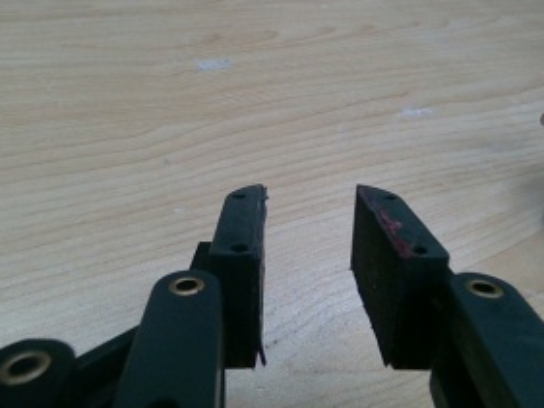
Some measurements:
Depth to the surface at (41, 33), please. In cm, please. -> Estimated at 25.5 cm.
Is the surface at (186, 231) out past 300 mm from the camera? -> No
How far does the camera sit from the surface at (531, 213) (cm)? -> About 19.7 cm from the camera.
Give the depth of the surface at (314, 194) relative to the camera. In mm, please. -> Close to 187 mm.
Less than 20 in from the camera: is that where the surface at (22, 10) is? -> Yes
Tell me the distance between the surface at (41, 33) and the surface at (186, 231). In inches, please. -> approx 7.2 in
